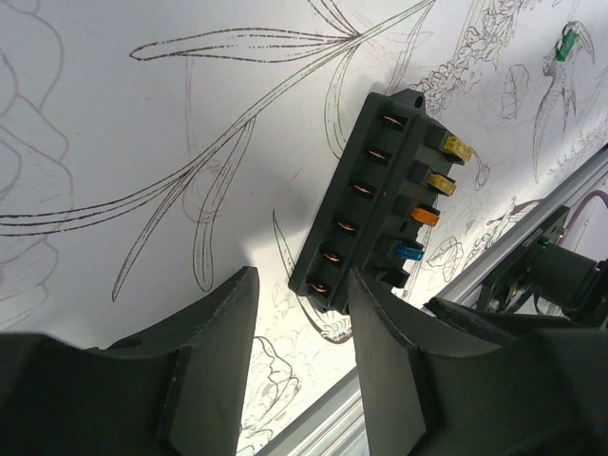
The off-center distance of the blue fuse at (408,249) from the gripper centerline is 52 mm right.
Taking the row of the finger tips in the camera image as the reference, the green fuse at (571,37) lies above it.
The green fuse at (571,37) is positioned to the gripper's right.
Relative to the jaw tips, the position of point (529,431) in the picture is lower.
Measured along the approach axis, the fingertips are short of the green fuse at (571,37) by 197 mm.
